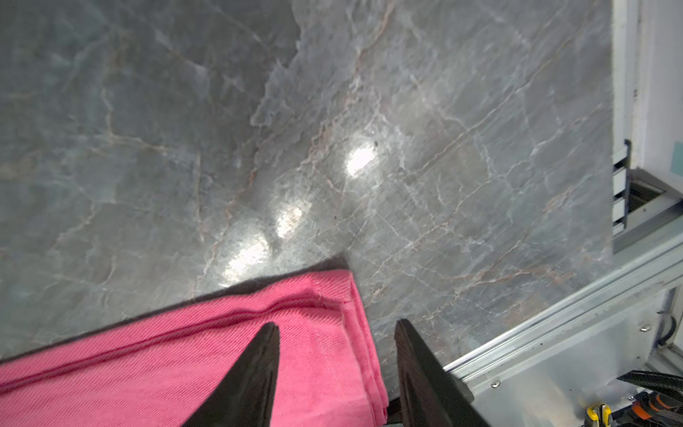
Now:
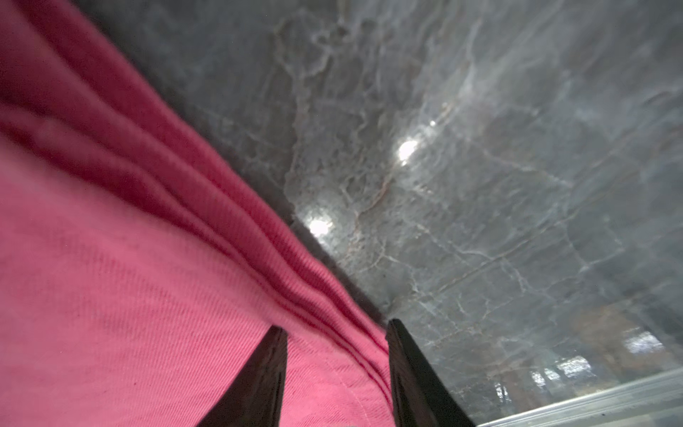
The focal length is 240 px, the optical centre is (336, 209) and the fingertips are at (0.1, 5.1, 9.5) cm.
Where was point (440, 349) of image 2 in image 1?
[418, 253]
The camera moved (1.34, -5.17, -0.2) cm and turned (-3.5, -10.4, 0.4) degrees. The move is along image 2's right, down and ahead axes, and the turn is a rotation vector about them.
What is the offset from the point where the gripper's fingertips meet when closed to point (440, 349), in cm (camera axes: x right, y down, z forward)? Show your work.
In image 1: (418, 253)
Lens distortion: small
Without the rotation = (418, 253) rotated by (3.5, 10.4, -0.4) degrees = (470, 240)
Shift in y = 240 - 349 = -109 px
Pixels from centre = 240 - 209 = 31 px
Depth = (focal length * move down - pixels from centre * move ahead) / shift = (240 * (-5.17) - 31 * (-0.2)) / (-109) = (-1240.8 - (-6.2)) / (-109) = -1234.6 / (-109) = 11.3 cm
Right of the camera ≈ 4.9 cm
Down from the camera ≈ 6.2 cm
From the fingertips = (right, down, depth) - fingertips = (4.9, 6.2, 11.3) - (0.1, 5.1, 9.5) = (4.8, 1.1, 1.8) cm
If I closed now, would that point be between the fingertips? maybe
